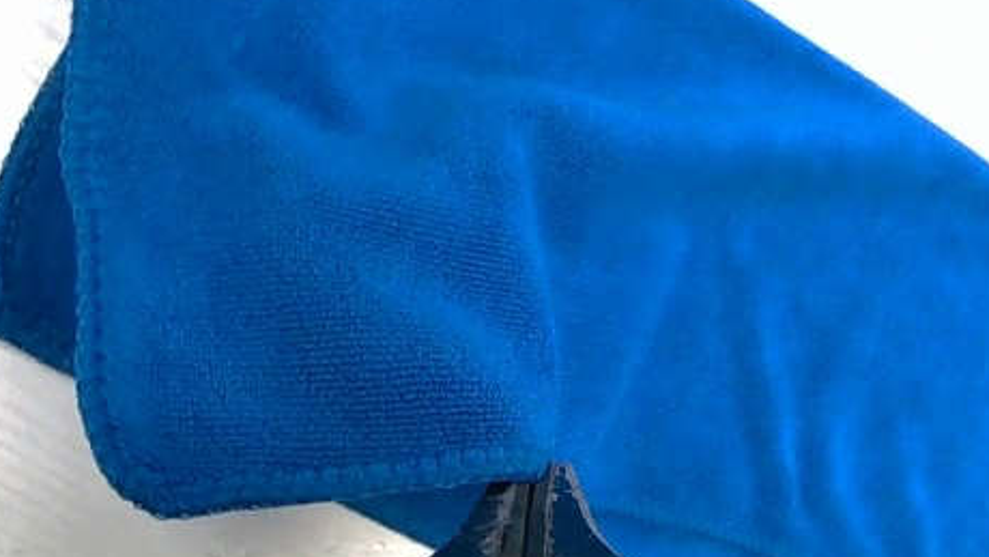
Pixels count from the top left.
Question: Is the blue cloth at (x=416, y=190) within 0.59 in of the gripper's line of approach?
Answer: no

Question: Would a 1 in advance of the TCP along its approach vector fall short of the blue cloth at (x=416, y=190)?
Answer: yes

